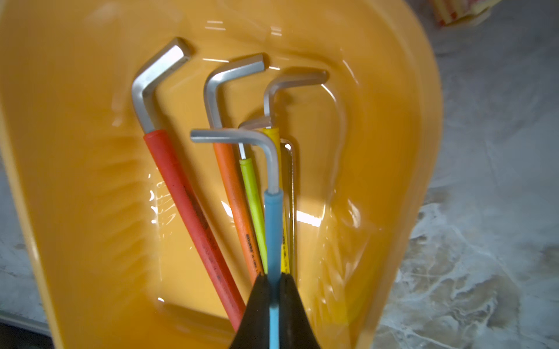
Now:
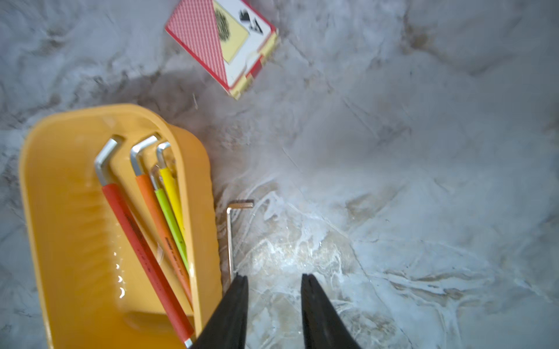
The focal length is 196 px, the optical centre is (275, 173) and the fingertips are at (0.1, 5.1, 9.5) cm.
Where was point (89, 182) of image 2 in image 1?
[119, 119]
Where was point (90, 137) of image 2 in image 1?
[131, 26]
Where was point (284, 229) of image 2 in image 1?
[429, 257]
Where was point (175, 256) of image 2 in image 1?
[256, 261]
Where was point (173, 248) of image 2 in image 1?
[255, 250]
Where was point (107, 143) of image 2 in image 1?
[163, 53]
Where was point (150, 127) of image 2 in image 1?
[251, 42]
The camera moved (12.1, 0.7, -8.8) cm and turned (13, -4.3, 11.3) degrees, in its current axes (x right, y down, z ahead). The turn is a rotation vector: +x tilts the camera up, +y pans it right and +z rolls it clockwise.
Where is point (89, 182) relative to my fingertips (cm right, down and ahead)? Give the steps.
Same point in image 1: (119, 119)
Lens distortion: small
Without the rotation = (119, 119) rotated by (-13, 4.3, -11.3) degrees = (141, 194)
Parallax in x = 141 - 89 = 52 px
Pixels from centre = 141 - 275 = -134 px
Depth = (focal length × move right - pixels from centre × move ahead) / parallax = (196 × 12.1 - (-134) × (-8.8)) / 52 = (2371.6 - 1179.2) / 52 = 1192.4 / 52 = 22.9 cm
Right of the camera = (x - centre x) × depth / focal length = (89 - 275) × 22.9 / 196 = -21.7 cm
Down from the camera = (y - centre y) × depth / focal length = (182 - 173) × 22.9 / 196 = 1.1 cm
Offset = (right, down, depth) - fingertips = (-21.7, 1.1, 22.9) - (0.1, 5.1, 9.5) = (-21.8, -4.0, 13.4) cm
Between the fingers? no
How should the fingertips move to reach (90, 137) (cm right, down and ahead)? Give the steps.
Same point in image 1: (131, 26)
Lens distortion: small
Without the rotation = (131, 26) rotated by (-13, 4.3, -11.3) degrees = (149, 115)
Parallax in x = 149 - 90 = 59 px
Pixels from centre = 149 - 275 = -126 px
Depth = (focal length × move right - pixels from centre × move ahead) / parallax = (196 × 12.1 - (-126) × (-8.8)) / 59 = (2371.6 - 1108.8) / 59 = 1262.8 / 59 = 21.4 cm
Right of the camera ≈ -20.3 cm
Down from the camera ≈ -3.7 cm
Offset = (right, down, depth) - fingertips = (-20.3, -3.7, 21.4) - (0.1, 5.1, 9.5) = (-20.4, -8.8, 11.9) cm
Between the fingers? no
